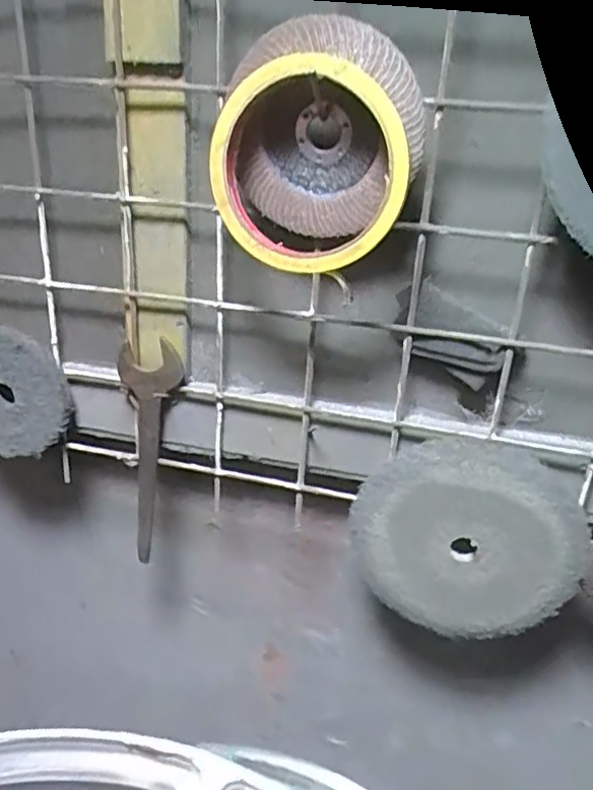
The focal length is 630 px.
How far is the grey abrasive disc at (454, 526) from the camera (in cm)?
36.0
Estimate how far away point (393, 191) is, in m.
0.270
